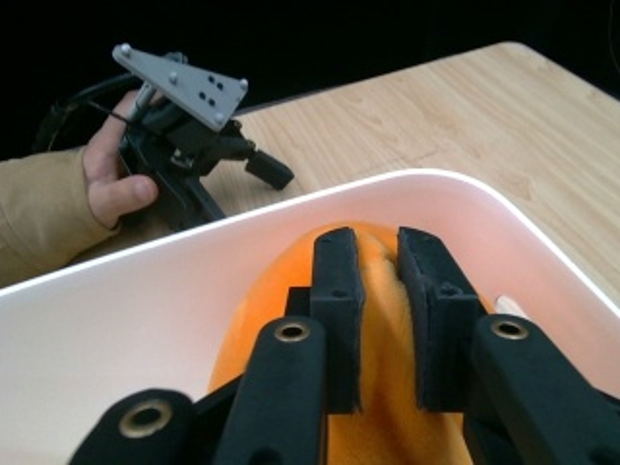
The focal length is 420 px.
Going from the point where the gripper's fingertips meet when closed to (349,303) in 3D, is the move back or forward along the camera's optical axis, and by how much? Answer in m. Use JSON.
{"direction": "back", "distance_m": 0.036}

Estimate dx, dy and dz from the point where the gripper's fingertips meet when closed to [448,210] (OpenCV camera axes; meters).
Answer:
(0.043, -0.018, 0.065)

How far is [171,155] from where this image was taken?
29.9 centimetres

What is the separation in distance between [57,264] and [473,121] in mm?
400

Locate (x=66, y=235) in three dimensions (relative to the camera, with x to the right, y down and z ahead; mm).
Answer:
(-173, 2, 311)

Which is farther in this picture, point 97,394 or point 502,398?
point 97,394

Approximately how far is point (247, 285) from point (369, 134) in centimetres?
28.8

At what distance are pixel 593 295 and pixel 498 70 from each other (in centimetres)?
44.1

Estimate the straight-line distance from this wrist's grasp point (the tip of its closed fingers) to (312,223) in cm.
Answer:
6.6

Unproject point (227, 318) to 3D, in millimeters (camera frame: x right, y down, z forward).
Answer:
(-37, 40, 197)

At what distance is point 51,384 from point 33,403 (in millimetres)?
14

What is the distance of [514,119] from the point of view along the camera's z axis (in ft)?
1.388

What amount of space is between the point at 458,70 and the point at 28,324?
1.621ft

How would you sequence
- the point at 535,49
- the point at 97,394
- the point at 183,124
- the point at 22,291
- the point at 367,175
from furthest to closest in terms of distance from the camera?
1. the point at 535,49
2. the point at 367,175
3. the point at 183,124
4. the point at 97,394
5. the point at 22,291

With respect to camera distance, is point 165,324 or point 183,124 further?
point 183,124

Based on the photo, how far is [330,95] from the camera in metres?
0.488

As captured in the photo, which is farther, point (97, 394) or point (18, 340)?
point (97, 394)

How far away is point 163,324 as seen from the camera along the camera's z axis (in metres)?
0.186

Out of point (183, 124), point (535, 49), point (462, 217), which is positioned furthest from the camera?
point (535, 49)

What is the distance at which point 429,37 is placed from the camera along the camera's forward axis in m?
1.400

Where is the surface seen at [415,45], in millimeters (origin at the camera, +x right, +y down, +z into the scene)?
(361, -636, 1405)

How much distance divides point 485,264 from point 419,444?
0.108m

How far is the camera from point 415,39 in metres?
1.390

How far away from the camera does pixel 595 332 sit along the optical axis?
12.8cm

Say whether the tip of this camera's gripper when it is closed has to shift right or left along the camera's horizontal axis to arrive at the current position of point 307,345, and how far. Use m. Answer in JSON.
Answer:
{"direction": "left", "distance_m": 0.017}

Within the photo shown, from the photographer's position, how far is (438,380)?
0.078m

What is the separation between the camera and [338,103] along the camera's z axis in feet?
1.556
